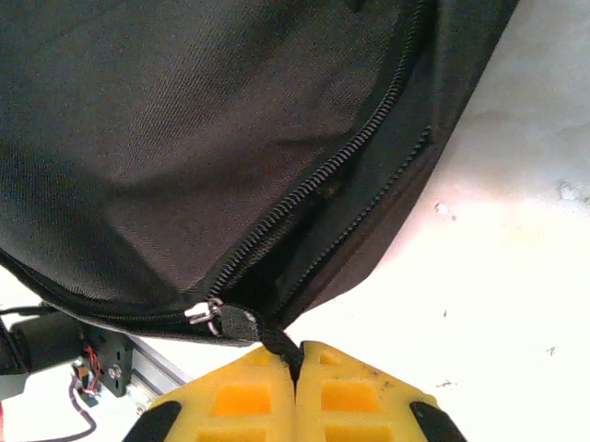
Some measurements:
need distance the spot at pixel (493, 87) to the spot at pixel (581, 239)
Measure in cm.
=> 7.6 cm
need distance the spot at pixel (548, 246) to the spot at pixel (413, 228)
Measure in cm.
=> 6.0 cm
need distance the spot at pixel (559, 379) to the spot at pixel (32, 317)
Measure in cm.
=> 51.7 cm
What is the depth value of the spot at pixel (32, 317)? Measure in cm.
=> 43.5 cm
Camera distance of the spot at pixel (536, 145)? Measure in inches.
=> 6.2 in
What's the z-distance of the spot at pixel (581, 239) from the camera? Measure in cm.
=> 15.1 cm
